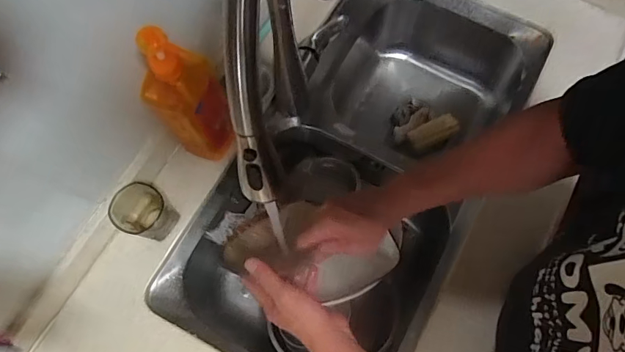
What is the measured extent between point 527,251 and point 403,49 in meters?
0.533

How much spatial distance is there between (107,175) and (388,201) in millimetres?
430

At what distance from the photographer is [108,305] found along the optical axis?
0.612 meters

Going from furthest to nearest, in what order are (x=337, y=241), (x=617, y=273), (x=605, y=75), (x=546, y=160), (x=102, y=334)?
(x=102, y=334)
(x=337, y=241)
(x=546, y=160)
(x=605, y=75)
(x=617, y=273)

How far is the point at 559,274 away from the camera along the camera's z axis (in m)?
0.346

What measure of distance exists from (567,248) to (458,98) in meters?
0.573

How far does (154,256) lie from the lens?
646mm

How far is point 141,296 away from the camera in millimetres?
619

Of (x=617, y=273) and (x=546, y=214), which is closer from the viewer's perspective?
(x=617, y=273)

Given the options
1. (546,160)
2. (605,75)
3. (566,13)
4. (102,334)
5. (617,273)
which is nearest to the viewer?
(617,273)

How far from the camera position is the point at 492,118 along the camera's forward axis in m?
0.868

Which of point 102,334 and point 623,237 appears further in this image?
point 102,334

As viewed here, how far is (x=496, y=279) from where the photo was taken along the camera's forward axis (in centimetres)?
61.9

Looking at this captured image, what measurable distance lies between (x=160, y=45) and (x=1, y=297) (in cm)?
37.5

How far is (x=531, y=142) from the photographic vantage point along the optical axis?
0.434 metres

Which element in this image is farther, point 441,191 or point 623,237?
point 441,191

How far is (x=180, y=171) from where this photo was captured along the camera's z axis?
2.241 ft

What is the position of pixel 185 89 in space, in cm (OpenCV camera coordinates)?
(-16.4, -11.2, 55.7)

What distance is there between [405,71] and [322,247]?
58.9cm

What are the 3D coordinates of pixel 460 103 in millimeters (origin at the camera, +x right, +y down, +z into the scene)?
(339, -163, 919)

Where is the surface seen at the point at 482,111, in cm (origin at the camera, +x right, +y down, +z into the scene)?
(37.9, -14.1, 89.1)

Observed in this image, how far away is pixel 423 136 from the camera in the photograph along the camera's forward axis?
0.862 m

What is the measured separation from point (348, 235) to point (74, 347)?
0.442 m
